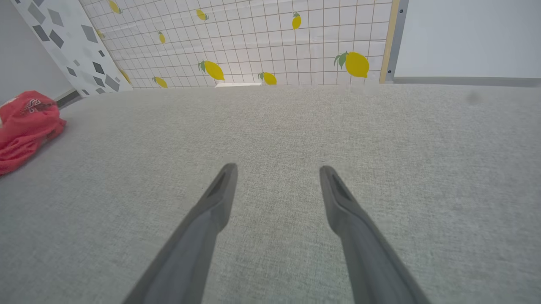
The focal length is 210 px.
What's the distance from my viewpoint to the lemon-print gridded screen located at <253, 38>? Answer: 780 mm.
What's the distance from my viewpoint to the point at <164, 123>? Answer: 282 mm.
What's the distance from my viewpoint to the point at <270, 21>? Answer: 724 mm.
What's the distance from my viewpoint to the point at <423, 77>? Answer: 851 mm.
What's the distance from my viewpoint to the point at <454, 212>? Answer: 131 mm.
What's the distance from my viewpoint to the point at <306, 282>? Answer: 116 mm.
